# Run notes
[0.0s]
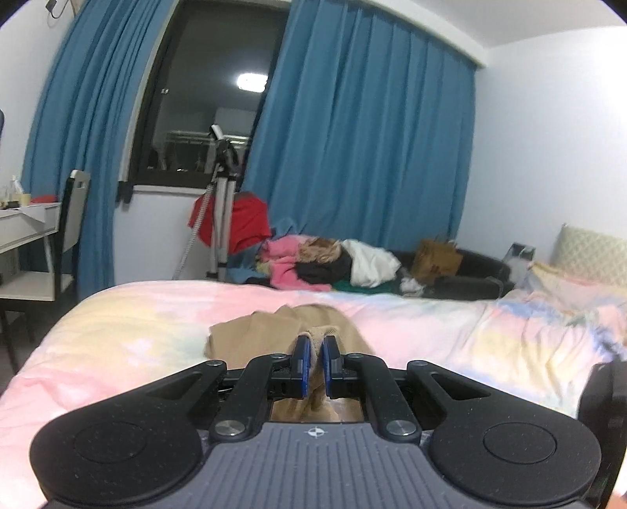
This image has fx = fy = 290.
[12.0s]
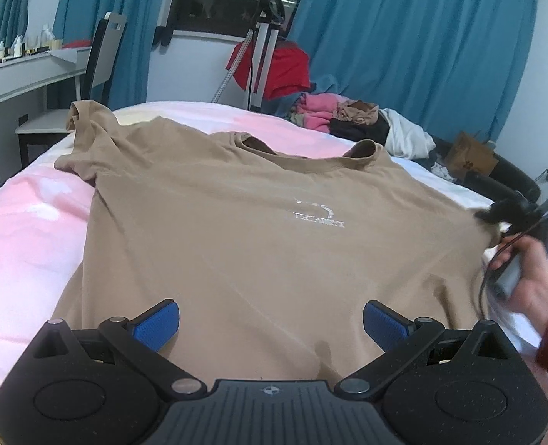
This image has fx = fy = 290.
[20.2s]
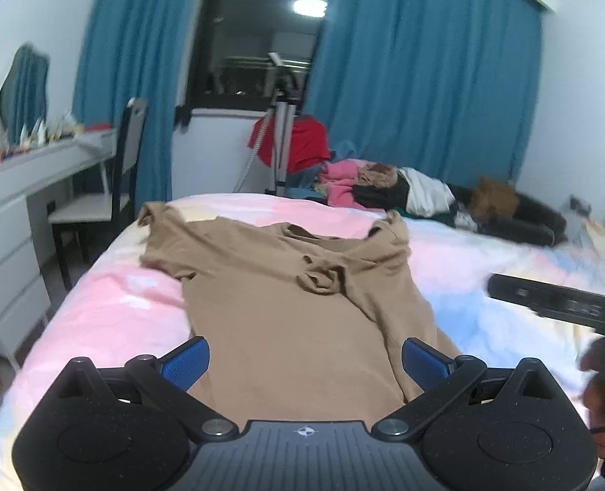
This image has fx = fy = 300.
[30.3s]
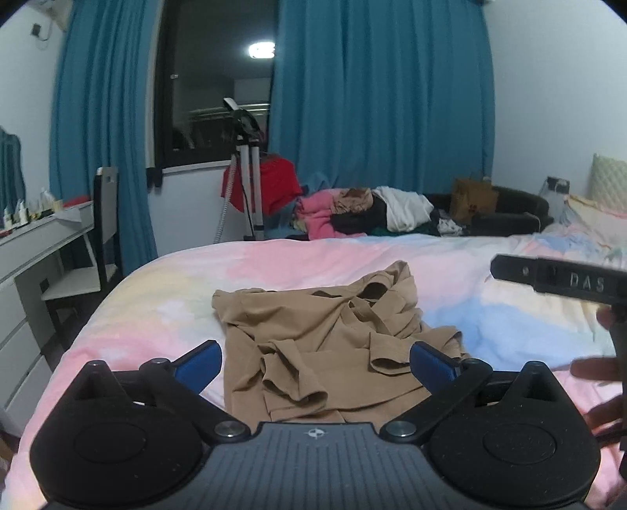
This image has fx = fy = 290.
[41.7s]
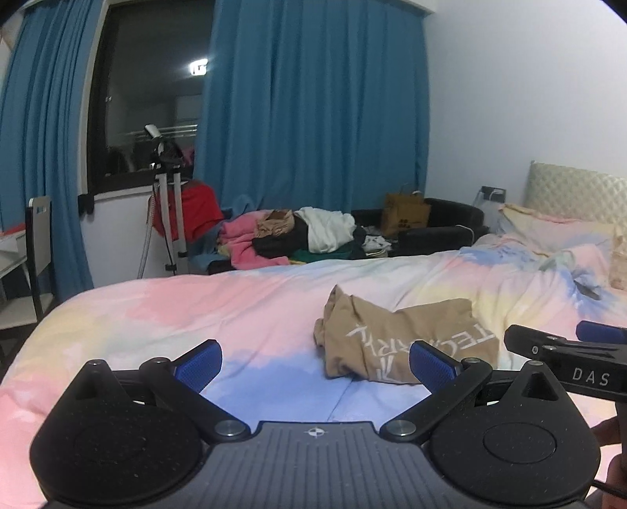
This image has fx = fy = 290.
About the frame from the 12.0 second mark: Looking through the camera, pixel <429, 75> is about 1.4 m away.
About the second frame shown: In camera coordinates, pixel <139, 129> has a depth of 0.4 m.
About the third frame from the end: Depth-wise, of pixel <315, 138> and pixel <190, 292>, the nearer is pixel <190, 292>.
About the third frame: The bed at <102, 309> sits 0.3 m from the camera.
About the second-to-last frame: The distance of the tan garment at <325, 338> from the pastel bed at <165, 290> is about 0.3 m.
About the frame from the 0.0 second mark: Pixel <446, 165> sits 1.8 m from the camera.
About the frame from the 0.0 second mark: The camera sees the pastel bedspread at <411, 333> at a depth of 0.6 m.
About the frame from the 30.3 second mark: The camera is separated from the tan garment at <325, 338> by 0.4 m.
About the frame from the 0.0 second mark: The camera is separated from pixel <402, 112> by 1.6 m.
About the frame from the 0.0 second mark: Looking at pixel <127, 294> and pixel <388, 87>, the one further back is pixel <388, 87>.
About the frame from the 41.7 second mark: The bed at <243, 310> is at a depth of 0.5 m.
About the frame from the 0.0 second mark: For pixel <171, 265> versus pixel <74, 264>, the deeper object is pixel <171, 265>.
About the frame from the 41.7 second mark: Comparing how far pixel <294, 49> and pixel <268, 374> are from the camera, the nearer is pixel <268, 374>.
